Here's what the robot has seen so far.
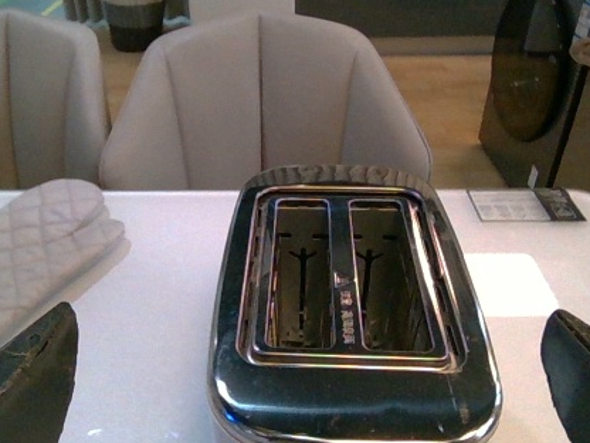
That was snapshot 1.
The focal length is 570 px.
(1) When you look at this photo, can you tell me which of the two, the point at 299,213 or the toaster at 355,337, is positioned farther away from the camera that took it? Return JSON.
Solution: {"value": "point at 299,213"}
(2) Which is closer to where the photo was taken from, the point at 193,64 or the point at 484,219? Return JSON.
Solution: {"value": "point at 484,219"}
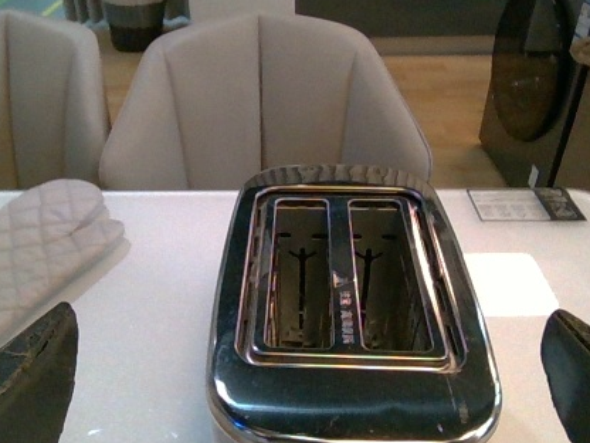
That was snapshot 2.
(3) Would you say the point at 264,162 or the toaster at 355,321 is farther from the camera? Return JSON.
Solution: {"value": "point at 264,162"}
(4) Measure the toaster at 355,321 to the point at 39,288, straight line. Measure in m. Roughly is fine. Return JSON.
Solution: {"value_m": 0.39}
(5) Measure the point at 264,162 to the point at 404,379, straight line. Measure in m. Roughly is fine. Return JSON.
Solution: {"value_m": 0.69}
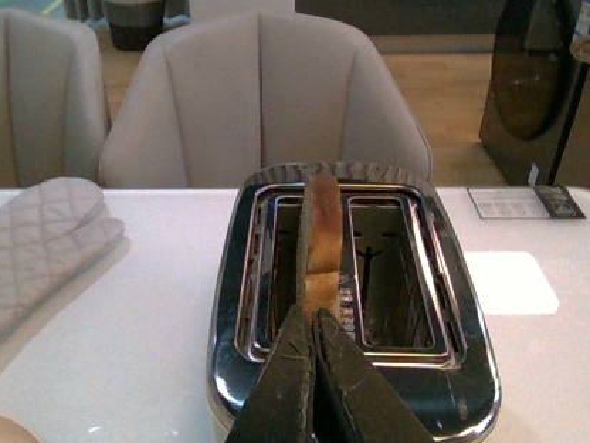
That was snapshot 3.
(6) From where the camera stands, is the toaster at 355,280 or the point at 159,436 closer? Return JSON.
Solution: {"value": "toaster at 355,280"}
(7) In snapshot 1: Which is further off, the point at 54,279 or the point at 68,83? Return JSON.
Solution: {"value": "point at 68,83"}
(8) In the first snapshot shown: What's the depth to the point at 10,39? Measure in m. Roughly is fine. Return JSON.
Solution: {"value_m": 0.92}
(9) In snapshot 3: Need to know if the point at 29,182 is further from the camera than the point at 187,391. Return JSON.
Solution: {"value": true}
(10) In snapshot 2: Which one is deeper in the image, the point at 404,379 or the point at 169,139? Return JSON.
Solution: {"value": "point at 169,139"}
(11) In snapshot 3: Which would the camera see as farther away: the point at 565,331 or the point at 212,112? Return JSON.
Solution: {"value": "point at 212,112"}
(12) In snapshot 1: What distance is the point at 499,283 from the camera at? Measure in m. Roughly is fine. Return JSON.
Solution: {"value_m": 0.65}
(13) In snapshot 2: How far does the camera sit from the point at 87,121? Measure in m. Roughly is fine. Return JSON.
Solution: {"value_m": 0.87}
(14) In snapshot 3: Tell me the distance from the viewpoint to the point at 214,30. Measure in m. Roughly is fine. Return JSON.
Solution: {"value_m": 0.85}
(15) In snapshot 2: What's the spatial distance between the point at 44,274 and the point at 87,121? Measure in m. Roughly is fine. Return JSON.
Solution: {"value_m": 0.35}
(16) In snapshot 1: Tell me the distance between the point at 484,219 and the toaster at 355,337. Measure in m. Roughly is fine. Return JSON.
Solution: {"value_m": 0.49}
